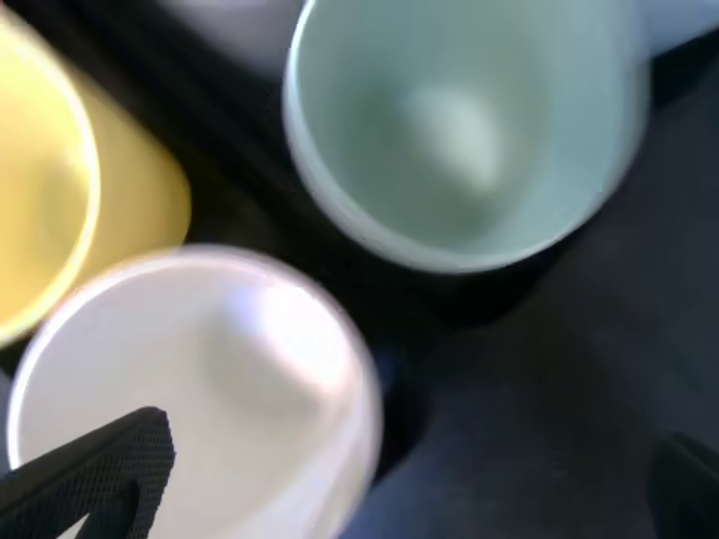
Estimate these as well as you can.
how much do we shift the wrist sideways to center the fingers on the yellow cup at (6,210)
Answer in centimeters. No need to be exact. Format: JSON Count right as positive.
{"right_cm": -13}
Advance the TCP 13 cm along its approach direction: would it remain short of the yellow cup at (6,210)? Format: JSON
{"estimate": false}
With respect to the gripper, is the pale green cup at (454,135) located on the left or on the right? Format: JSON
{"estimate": "right"}
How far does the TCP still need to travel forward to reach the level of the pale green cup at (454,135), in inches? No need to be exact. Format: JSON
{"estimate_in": 5}
